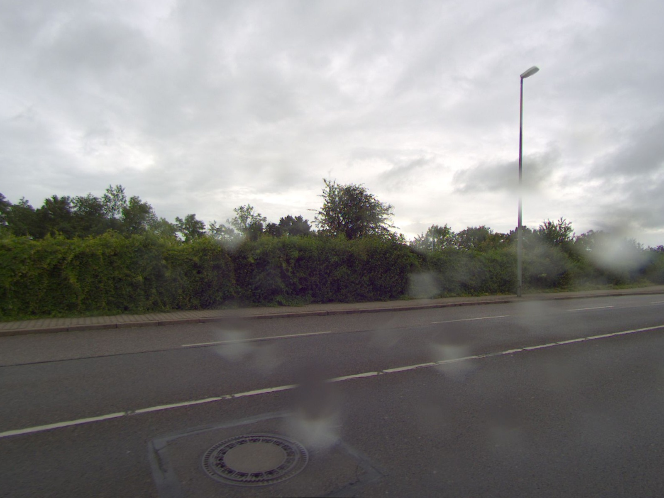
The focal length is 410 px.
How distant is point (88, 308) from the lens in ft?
35.0

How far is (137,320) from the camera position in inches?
379

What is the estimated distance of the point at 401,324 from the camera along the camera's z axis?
9441mm

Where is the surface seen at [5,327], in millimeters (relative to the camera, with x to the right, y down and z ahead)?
(-7016, 1612, 8508)

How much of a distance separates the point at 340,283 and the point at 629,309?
9130 mm

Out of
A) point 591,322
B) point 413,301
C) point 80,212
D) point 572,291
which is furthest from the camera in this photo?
point 80,212

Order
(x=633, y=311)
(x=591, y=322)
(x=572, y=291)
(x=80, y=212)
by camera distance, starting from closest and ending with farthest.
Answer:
(x=591, y=322) → (x=633, y=311) → (x=572, y=291) → (x=80, y=212)

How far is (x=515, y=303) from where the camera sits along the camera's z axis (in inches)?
601

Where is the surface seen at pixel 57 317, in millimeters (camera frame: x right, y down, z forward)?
(-6905, 1648, 9989)

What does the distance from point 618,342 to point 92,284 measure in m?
12.2

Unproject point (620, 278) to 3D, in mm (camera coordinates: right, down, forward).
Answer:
(19624, 1938, 28557)

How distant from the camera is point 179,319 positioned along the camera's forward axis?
10.1m

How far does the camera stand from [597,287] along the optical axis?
24032 millimetres

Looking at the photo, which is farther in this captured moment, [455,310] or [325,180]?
[325,180]

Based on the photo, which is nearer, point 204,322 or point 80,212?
point 204,322

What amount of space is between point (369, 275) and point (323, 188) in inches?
273

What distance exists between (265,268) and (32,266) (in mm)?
6419

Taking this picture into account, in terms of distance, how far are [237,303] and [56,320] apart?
4938 mm

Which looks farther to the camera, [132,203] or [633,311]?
[132,203]

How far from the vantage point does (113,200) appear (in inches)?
2763

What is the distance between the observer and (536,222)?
109 ft

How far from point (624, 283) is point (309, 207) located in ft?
72.0

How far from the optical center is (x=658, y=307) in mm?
13324
